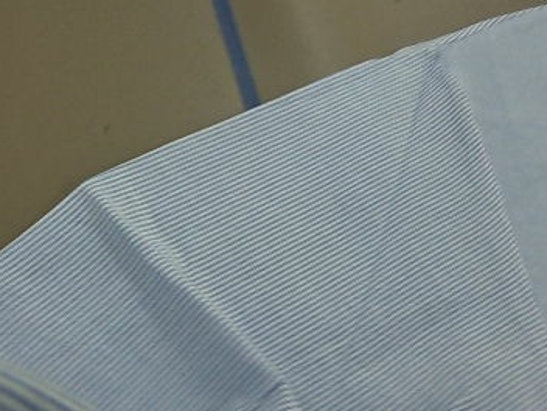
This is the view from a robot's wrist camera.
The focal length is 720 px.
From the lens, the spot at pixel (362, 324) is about 0.354m away.
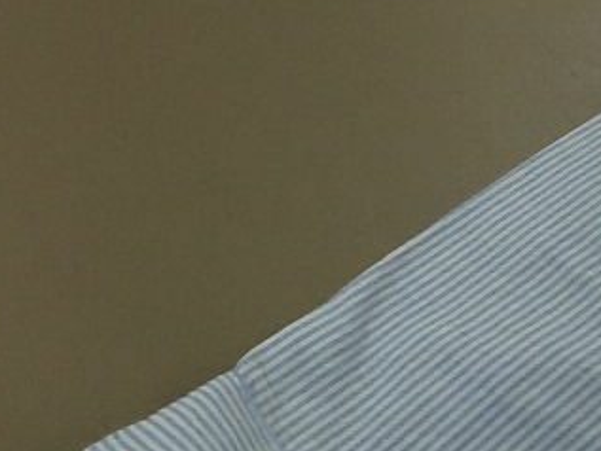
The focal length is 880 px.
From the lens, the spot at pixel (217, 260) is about 0.231m away.
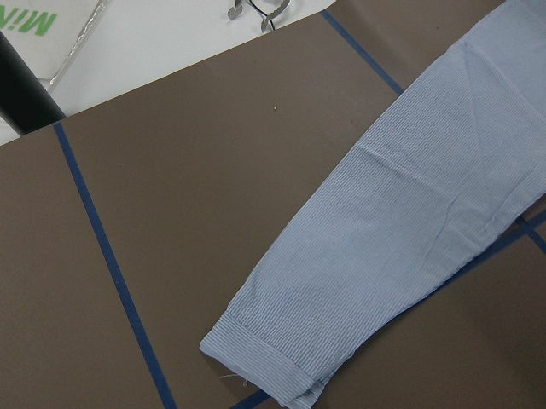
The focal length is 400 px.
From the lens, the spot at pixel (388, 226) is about 0.426m away.
